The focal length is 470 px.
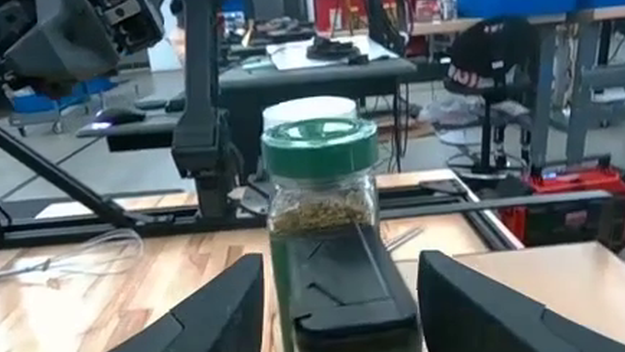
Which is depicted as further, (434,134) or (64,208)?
(434,134)

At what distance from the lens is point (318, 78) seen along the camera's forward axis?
104.2 cm

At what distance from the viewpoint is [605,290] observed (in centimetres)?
24.7

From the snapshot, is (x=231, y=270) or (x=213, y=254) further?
(x=213, y=254)

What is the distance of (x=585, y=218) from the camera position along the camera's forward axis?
76.37 inches

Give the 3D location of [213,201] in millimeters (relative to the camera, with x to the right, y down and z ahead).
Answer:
(-148, 38, 698)

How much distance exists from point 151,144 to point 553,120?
2.39 metres

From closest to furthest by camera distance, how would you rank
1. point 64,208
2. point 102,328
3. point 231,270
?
point 231,270
point 102,328
point 64,208

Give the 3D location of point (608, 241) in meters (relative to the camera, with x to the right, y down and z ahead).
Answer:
(1.257, 0.280, 2.005)

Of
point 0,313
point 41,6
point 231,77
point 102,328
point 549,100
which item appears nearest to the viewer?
point 41,6

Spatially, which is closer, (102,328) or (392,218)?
(102,328)

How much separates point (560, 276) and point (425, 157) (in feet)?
9.63

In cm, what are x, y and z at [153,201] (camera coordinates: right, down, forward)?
(-29.5, 4.7, 85.9)

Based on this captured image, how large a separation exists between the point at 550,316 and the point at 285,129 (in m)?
0.13

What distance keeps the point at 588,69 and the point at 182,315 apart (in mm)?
2894

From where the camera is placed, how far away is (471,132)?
3.39 m

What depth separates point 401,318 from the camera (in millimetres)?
103

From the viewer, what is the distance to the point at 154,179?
3057 mm

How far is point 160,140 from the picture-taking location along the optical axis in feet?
3.62

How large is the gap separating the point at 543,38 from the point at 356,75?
1.83 metres

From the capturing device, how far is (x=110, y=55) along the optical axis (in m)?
0.33

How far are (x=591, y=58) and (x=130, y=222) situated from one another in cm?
255.3

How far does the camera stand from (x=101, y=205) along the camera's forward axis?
0.71m
